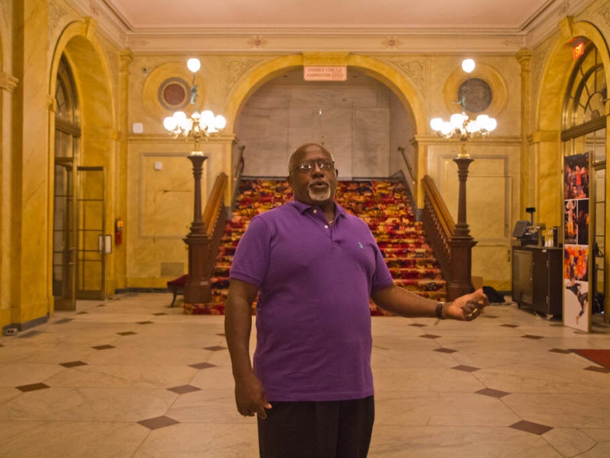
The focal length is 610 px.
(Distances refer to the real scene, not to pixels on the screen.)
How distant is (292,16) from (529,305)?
5.91 m

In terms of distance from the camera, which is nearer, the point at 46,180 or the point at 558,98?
the point at 46,180

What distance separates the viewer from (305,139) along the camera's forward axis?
15930mm

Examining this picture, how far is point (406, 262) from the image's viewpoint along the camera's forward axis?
9732mm

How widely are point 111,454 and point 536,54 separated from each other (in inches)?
387

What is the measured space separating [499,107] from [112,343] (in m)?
7.84

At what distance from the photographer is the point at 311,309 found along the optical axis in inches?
66.9

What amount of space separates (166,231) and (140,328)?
4072 millimetres

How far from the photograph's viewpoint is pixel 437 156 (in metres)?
10.9

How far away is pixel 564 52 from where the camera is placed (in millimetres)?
9556

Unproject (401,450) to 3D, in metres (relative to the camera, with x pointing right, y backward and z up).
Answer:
(0.49, -3.12, -1.13)

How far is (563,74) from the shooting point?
993 cm

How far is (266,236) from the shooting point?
171 cm

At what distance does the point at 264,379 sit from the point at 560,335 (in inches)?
232

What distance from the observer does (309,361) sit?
1.69 m

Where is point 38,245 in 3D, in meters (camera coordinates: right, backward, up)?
(-3.13, -7.19, -0.19)

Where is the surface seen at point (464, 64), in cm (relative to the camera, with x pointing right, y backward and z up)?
(225, -864, 233)

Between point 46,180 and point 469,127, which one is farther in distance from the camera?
point 469,127

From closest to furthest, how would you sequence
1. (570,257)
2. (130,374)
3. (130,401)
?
(130,401)
(130,374)
(570,257)

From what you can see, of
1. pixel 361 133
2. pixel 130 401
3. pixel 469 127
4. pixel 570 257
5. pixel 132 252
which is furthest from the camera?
pixel 361 133

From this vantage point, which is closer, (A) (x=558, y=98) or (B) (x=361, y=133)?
(A) (x=558, y=98)

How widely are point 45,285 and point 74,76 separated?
4032mm

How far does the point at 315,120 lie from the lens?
1584 cm
